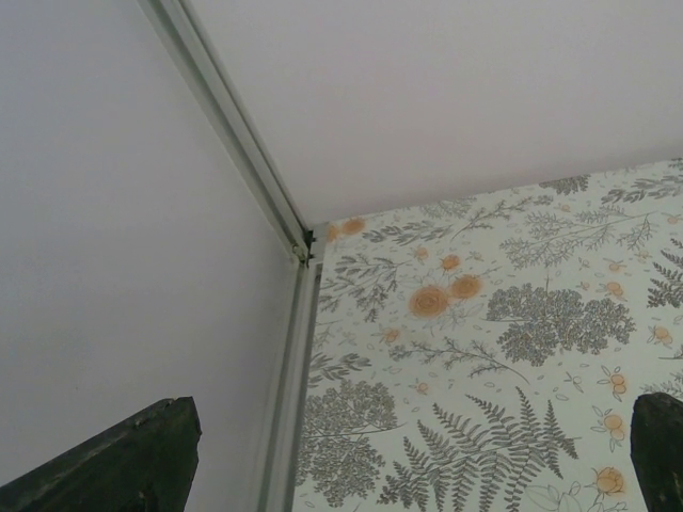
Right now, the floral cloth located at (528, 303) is thirty-seven centimetres from the gripper tips.
